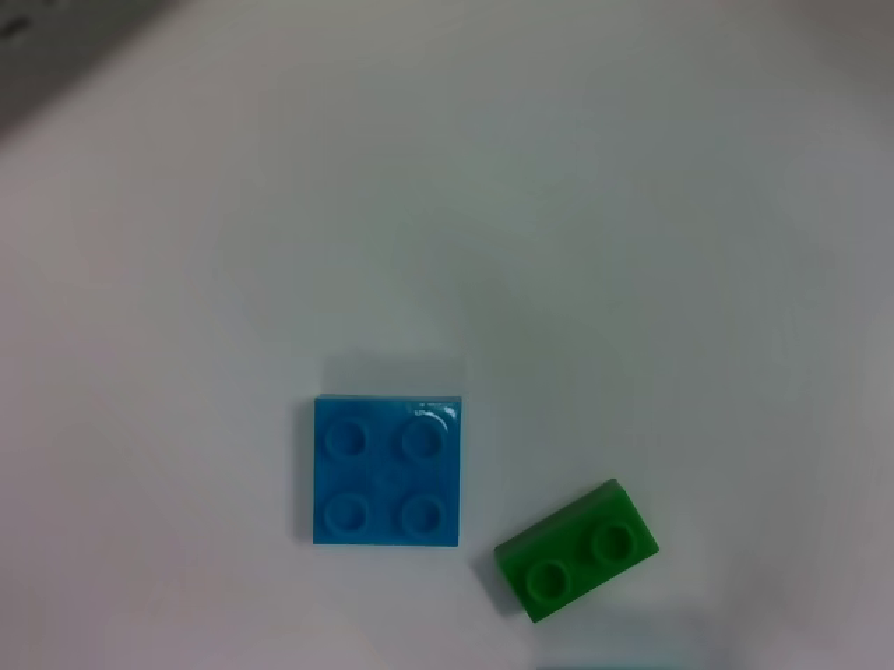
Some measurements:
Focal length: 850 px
**Question:** Give me the width of the green block at pixel (576,567), please.
A: 6.5 centimeters
B: 1.7 centimeters
C: 12.8 centimeters
D: 3.3 centimeters
**Answer:** B

**Question:** The length of the green block at pixel (576,567) is what?
**Answer:** 3.1 centimeters.

**Question:** 2 centimeters of clearance, enough for the blue block at pixel (387,473)?
A: Yes
B: No
**Answer:** B

**Question:** Estimate the real-world distance between the blue block at pixel (387,473) and the green block at pixel (576,567).
A: 7.5 centimeters
B: 4.4 centimeters
**Answer:** B

